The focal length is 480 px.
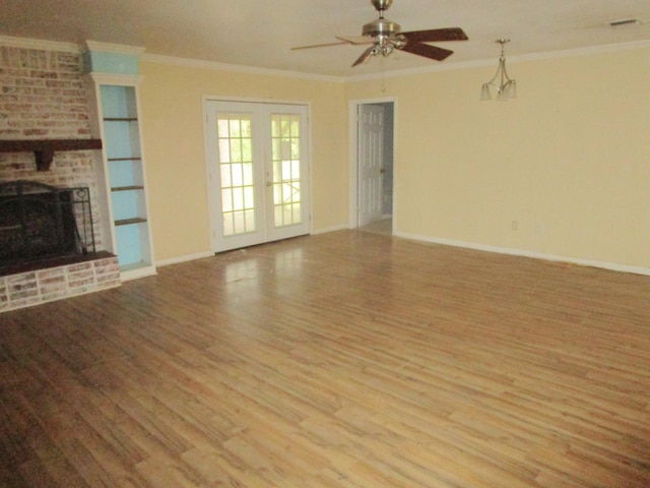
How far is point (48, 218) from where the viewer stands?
4.73m

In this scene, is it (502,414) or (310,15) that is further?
(310,15)

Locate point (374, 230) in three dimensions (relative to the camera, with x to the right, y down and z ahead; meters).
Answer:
(0.82, -0.23, 7.92)

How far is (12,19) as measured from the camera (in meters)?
3.75

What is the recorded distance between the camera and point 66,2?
3.29 meters

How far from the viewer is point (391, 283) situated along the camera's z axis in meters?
5.10

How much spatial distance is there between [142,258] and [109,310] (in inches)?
52.9

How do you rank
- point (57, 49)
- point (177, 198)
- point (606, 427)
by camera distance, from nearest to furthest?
1. point (606, 427)
2. point (57, 49)
3. point (177, 198)

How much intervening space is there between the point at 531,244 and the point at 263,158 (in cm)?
376

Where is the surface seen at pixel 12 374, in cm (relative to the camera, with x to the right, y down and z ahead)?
(-212, 89, 323)

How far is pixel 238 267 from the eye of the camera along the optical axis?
577cm

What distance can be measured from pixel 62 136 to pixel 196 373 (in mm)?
3160

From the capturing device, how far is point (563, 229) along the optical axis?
5.78 m

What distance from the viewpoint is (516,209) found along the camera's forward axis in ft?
20.1

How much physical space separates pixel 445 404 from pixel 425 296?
1924 millimetres

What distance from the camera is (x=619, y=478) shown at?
85.7 inches

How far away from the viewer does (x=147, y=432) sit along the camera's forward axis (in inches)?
101

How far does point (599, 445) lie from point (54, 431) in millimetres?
2871

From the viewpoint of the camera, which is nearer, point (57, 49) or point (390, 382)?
point (390, 382)

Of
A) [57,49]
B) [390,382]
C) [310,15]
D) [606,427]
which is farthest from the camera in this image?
[57,49]

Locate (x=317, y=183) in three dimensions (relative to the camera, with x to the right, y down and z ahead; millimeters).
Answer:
(-122, -968, 7613)

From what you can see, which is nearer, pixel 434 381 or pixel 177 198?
pixel 434 381

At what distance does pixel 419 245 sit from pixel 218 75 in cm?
356
